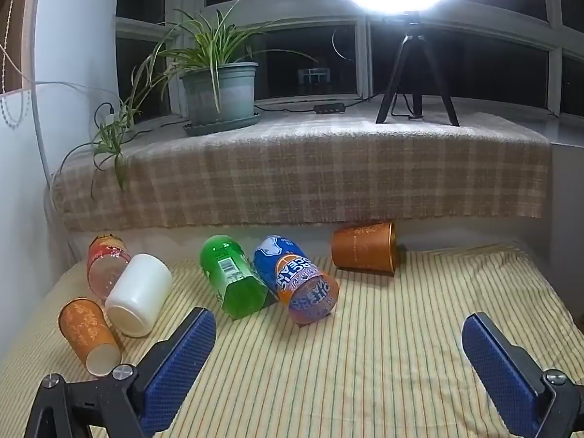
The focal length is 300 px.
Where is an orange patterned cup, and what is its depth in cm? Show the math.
Pixel: (367, 249)
Endpoints: (331, 252), (396, 247)
Apparent size = sqrt((396 - 331)^2 + (252 - 247)^2) = 65 px
Actual size: about 9.0 cm
Depth = focal length * actual size / apparent size = 300 * 9.0 / 65 = 41.5 cm
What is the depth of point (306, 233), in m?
0.449
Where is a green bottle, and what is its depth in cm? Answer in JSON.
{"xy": [241, 292], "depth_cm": 33.5}
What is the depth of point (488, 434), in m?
0.186
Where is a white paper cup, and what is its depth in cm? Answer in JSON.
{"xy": [134, 303], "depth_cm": 28.6}
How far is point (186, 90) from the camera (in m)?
0.455
